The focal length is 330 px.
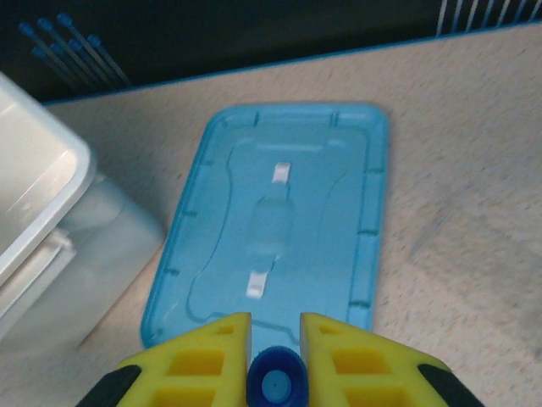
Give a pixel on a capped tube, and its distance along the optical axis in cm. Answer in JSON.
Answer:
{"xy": [276, 385], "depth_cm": 7.0}

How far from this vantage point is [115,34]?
495 millimetres

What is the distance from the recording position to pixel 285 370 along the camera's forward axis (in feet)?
0.232

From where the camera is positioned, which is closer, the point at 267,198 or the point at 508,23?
the point at 267,198

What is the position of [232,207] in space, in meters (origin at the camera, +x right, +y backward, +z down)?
(-0.049, -0.412, 0.000)

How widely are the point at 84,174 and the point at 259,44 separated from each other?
34.1 cm

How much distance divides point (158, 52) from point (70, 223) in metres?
0.352

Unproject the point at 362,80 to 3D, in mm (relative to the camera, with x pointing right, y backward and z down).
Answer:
(121, -445, -171)

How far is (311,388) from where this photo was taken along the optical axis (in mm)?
67

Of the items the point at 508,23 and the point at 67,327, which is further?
the point at 508,23

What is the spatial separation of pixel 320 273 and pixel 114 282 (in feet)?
0.766

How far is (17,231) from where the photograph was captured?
0.490 metres

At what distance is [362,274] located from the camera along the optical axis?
0.338 metres

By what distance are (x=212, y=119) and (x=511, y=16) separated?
1.355ft

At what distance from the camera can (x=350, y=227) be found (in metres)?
0.361

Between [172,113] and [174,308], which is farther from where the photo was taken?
[172,113]

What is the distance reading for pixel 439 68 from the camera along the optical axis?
420 mm

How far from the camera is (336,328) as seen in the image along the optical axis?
7.9 cm
